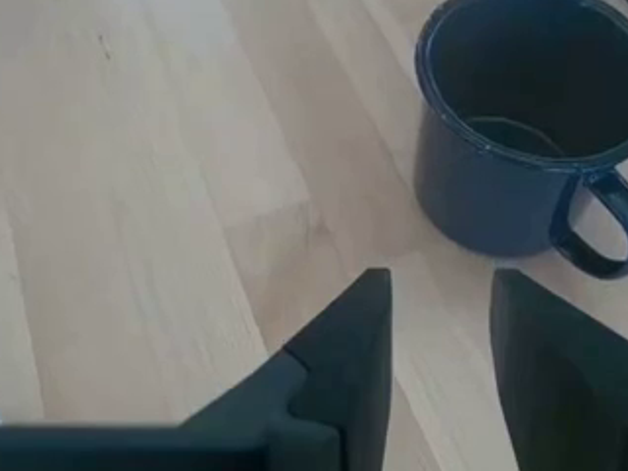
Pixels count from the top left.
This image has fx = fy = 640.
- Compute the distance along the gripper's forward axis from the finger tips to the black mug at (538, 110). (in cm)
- roughly 23.0 centimetres
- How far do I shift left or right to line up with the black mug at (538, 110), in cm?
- 7.0 centimetres to the right
